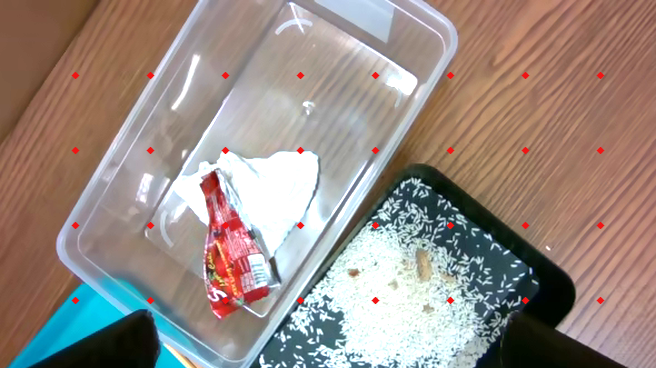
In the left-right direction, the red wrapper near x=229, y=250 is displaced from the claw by 9.4 cm to the left.
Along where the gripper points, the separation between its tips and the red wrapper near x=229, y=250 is 21.5 cm.
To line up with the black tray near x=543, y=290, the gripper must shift right.
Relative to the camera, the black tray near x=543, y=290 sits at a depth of 33.7 cm.
